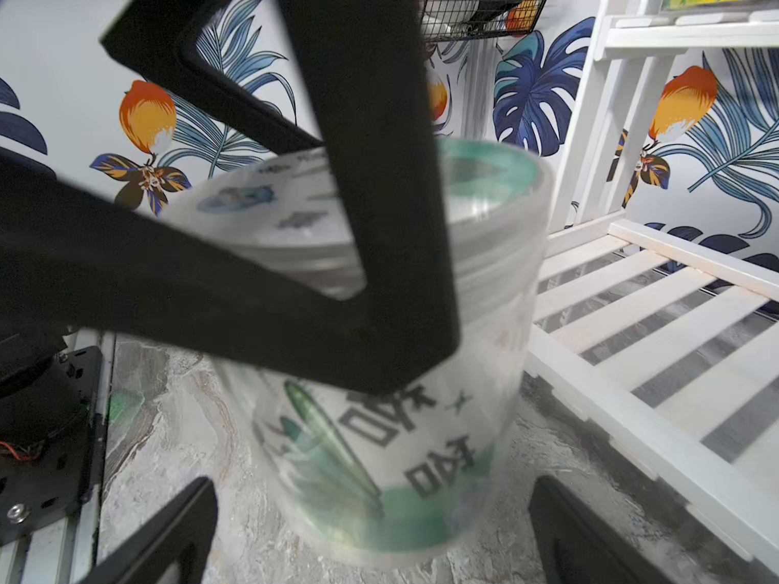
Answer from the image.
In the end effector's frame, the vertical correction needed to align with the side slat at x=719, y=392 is 3.4 centimetres down.
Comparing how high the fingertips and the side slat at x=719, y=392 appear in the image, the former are lower.
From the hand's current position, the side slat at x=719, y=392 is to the right.
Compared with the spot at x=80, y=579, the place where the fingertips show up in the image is higher.
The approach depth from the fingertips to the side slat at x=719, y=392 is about 8.2 centimetres.
